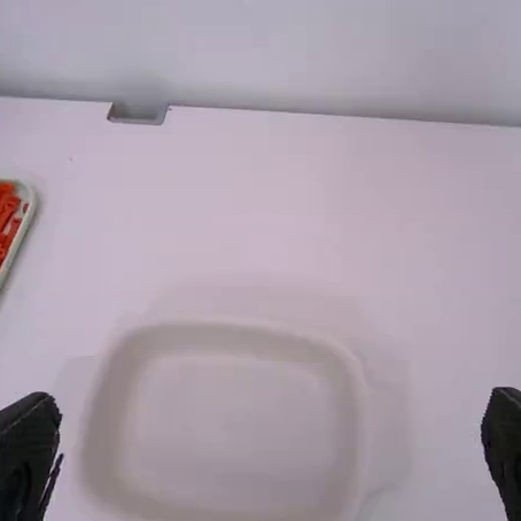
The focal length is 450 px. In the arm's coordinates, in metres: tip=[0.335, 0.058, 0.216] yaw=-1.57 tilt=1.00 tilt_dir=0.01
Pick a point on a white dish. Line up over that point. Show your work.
White dish: pixel (234, 413)
Going straight down, the gripper lands at: (283, 491)
Offset right in the image ≈ -0.035 m
Offset up in the image ≈ 0.052 m
Image right, in the arm's axes = (cos(yaw), sin(yaw)) = (cos(-1.57), sin(-1.57)) = (0.001, -1.000)
Image up, in the arm's axes = (-sin(yaw), cos(yaw)) = (1.000, 0.001)
Move = offset right × image right + offset up × image up = -0.035 × (0.001, -1.000) + 0.052 × (1.000, 0.001) = (0.052, 0.035) m
Goal = tip + move = (0.335, 0.058) + (0.052, 0.035) = (0.387, 0.093) m
Distance to move = √(0.052² + 0.035²) = 0.063 m
Lined up already (within 0.02 m)? 0.063 ≥ 0.02, so no
